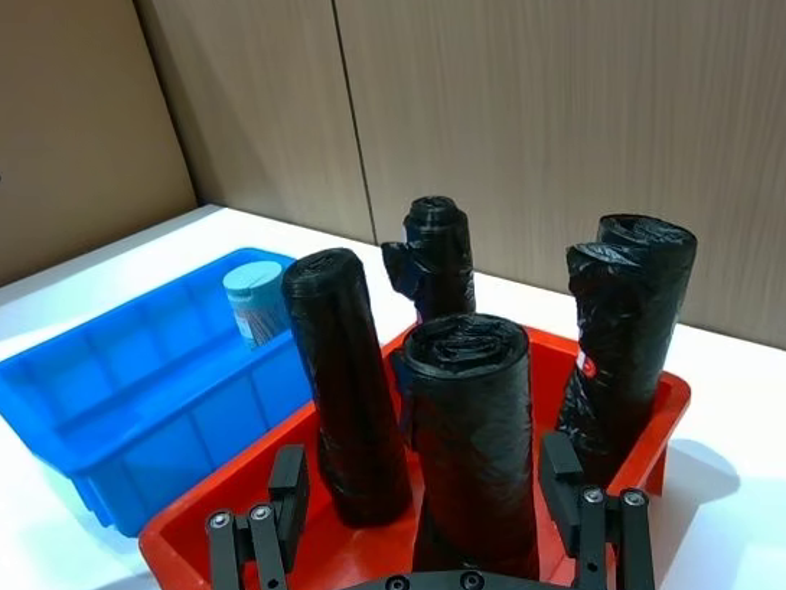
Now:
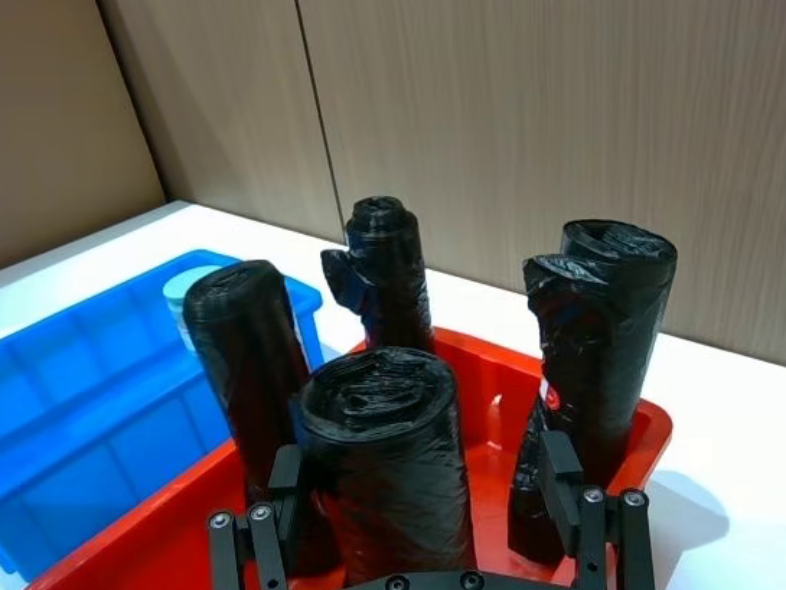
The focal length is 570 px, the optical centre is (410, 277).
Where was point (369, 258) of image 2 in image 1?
[426, 249]
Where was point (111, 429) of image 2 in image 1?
[194, 400]
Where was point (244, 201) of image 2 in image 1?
[276, 204]
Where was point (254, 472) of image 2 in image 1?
[332, 431]
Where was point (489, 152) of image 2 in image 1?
[517, 157]
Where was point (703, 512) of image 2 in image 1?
[716, 472]
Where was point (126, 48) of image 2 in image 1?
[165, 60]
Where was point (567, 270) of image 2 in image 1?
[604, 255]
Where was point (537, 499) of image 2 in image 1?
hidden
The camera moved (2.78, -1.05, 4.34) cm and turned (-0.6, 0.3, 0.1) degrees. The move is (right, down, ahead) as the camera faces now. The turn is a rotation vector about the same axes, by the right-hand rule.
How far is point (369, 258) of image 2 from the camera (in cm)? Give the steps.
Match in image 1: (426, 249)
Lens distortion: small
With the camera's turn undone = (426, 249) rotated by (0.6, -0.3, -0.1) degrees = (423, 243)
Shift in x = 423 - 369 = 54 px
Pixels from centre = 423 - 410 = 13 px
Depth = (focal length × move right - pixels from centre × move ahead) / shift = (570 × 2.78 - 13 × 4.34) / 54 = (1584.6 - 56.42) / 54 = 1528.18 / 54 = 28.3 cm
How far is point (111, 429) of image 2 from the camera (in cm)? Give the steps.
Match in image 1: (194, 400)
Lens distortion: small
With the camera's turn undone = (194, 400) rotated by (0.6, -0.3, -0.1) degrees = (191, 394)
Shift in x = 191 - 111 = 80 px
Pixels from centre = 191 - 410 = -219 px
Depth = (focal length × move right - pixels from centre × move ahead) / shift = (570 × 2.78 - (-219) × 4.34) / 80 = (1584.6 - (-950.46)) / 80 = 2535.06 / 80 = 31.7 cm
